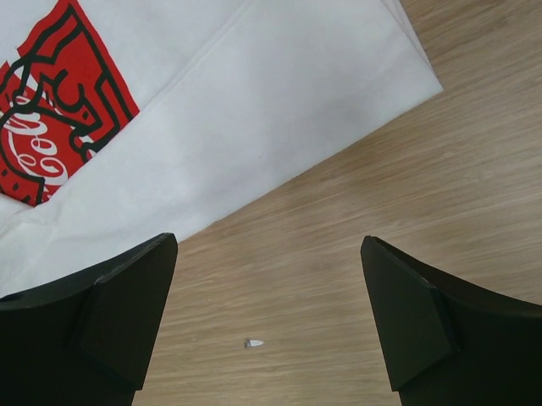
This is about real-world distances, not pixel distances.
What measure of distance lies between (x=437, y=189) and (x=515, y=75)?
0.08 meters

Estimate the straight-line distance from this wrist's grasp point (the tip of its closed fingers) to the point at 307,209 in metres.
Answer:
0.12

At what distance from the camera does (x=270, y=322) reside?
311 millimetres

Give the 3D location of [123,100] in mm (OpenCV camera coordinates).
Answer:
(-139, -96, 308)

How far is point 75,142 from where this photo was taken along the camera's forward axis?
1.126 ft

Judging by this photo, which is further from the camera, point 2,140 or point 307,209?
point 2,140

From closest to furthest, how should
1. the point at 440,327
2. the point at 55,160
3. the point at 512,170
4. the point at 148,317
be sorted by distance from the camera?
the point at 440,327 < the point at 148,317 < the point at 512,170 < the point at 55,160

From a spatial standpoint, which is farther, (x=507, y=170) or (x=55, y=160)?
(x=55, y=160)

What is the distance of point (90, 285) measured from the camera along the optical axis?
0.278ft

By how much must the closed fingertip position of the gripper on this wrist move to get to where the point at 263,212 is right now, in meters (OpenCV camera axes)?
(-0.004, -0.009, 0.136)

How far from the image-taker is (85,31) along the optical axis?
30.5 centimetres

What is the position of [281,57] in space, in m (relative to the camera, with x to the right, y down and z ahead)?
(0.007, -0.109, 0.247)

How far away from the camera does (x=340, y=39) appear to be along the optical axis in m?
0.23

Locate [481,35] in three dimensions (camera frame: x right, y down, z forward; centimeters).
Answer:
(12.9, -10.3, 20.2)

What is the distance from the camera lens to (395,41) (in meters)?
0.22

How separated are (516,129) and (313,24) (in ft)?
0.49

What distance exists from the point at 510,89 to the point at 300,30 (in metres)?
0.14

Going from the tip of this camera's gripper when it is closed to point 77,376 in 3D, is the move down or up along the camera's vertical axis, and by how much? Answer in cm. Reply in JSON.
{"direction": "down", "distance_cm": 2.3}

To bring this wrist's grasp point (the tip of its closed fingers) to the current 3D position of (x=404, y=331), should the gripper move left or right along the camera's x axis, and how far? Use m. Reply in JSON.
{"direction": "right", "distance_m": 0.043}

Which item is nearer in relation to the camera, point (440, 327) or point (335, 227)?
point (440, 327)

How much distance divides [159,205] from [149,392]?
24.6 centimetres

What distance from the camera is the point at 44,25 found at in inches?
12.60

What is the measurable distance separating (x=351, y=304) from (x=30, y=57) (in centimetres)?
39.7

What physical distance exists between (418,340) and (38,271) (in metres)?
0.47

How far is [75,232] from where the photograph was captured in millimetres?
374

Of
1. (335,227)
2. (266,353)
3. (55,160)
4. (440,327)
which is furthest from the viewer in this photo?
(55,160)

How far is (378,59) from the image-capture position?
0.23 metres
